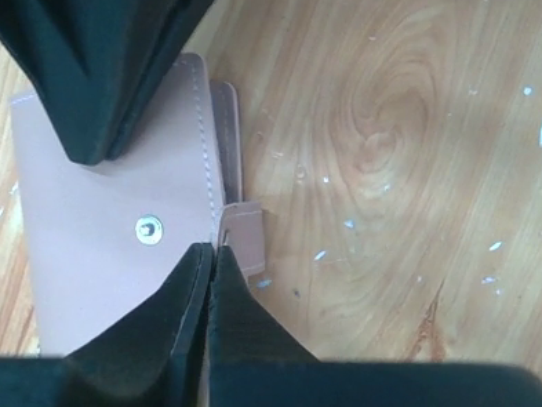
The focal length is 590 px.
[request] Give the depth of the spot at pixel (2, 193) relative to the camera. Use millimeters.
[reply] 217 millimeters or so.
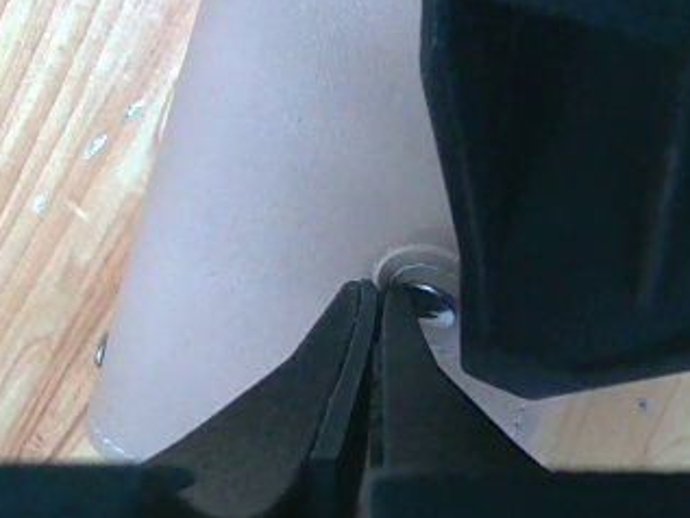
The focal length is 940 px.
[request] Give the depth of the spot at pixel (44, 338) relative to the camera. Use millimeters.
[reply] 191 millimeters or so.
